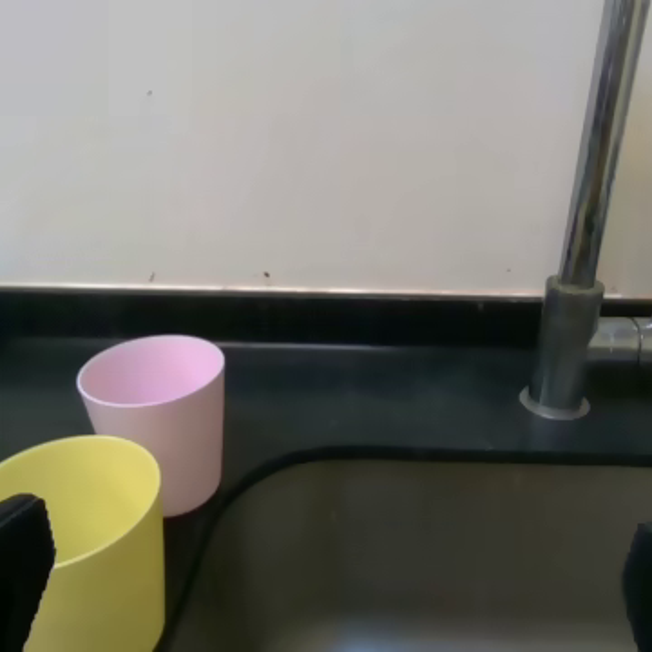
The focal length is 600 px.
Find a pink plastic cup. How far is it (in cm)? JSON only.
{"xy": [153, 417], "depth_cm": 28.8}
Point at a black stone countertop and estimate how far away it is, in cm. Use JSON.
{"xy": [377, 392], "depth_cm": 44.7}
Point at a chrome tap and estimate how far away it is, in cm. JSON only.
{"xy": [591, 220], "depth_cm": 37.2}
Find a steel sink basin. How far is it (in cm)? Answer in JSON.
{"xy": [486, 546], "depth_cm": 34.7}
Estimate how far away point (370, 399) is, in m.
0.436
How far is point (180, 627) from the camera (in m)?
0.270
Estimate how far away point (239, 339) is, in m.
0.516
